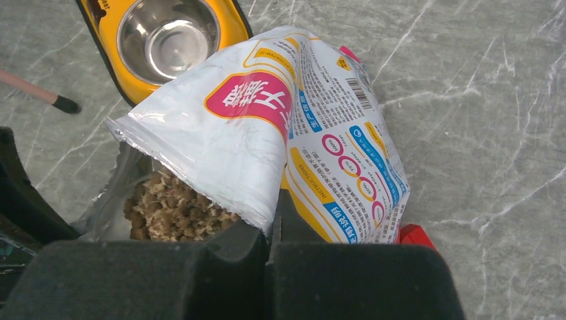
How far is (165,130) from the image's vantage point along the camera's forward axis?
0.15 metres

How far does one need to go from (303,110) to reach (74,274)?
193 mm

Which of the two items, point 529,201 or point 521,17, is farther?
point 521,17

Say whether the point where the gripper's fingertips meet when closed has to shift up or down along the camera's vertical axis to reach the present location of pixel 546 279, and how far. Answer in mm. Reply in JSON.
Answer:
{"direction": "down", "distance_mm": 142}

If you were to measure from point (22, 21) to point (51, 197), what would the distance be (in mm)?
279

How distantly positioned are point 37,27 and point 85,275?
0.59m

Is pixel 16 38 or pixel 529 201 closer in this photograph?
pixel 529 201

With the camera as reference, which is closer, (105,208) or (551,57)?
(105,208)

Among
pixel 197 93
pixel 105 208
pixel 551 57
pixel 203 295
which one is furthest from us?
pixel 551 57

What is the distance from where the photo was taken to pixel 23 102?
42.6 centimetres

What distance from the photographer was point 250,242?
0.08 metres

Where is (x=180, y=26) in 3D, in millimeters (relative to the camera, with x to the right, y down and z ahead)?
(-158, -194, 422)

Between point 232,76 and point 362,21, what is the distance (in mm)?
341

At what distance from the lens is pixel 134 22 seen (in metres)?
0.40

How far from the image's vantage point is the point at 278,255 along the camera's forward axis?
34 millimetres

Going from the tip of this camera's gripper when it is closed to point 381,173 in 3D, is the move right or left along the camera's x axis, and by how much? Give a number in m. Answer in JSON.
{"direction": "right", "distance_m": 0.083}

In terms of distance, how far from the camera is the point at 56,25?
1.450 feet

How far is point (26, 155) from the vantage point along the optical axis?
414 mm

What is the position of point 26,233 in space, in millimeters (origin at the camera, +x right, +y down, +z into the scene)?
(-153, 44, 167)

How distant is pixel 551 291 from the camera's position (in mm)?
381

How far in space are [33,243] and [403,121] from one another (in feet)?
1.36

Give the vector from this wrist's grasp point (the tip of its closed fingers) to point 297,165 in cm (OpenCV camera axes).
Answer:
(1.2, -1.5, 4.1)

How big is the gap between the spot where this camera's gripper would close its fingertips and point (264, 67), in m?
0.08

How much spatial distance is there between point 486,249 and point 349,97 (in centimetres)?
31.0

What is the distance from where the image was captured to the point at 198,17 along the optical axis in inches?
16.24

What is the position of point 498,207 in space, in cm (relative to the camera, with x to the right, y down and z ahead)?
(29.2, 6.8, 39.7)

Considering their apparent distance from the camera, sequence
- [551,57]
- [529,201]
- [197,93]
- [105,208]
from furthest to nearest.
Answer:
1. [551,57]
2. [529,201]
3. [105,208]
4. [197,93]
